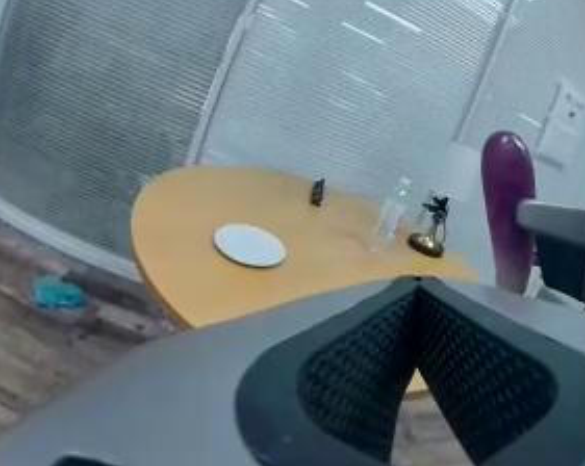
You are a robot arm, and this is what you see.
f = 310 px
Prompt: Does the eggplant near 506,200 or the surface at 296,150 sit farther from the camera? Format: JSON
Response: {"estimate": "surface at 296,150"}

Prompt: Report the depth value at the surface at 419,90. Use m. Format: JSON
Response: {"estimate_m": 1.178}

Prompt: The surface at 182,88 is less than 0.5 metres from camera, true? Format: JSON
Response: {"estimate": false}

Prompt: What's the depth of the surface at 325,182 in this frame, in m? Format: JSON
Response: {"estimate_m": 1.368}

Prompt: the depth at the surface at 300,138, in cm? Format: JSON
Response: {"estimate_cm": 128.2}

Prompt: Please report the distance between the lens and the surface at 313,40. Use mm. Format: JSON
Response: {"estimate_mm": 1098}

